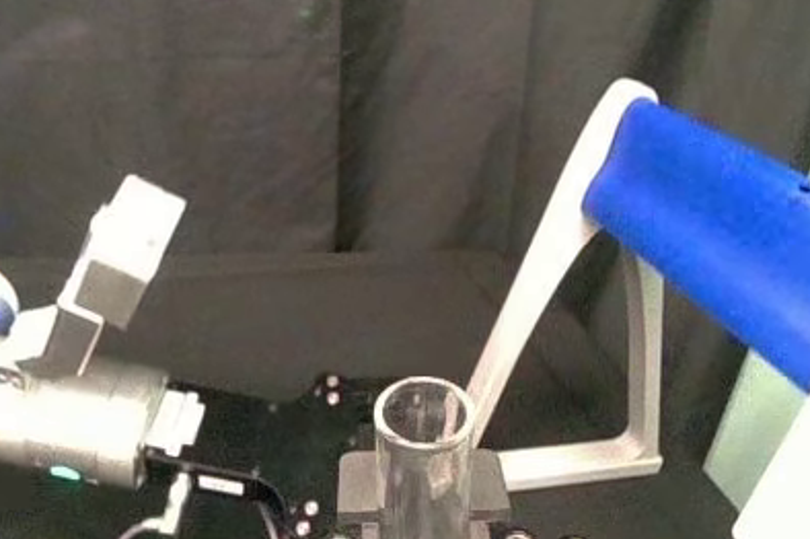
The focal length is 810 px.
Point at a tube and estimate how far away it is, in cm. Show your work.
Location: (422, 412)
Edge pixels: (381, 509), (467, 509)
Size in pixels = 467 - 381 = 86 px
Actual size ≈ 1.7 cm
Depth = focal length × actual size / size in pixels = 810 × 1.7 / 86 = 16.0 cm
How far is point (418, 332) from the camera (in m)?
0.722
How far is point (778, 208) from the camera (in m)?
0.335
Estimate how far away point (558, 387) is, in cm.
65.6
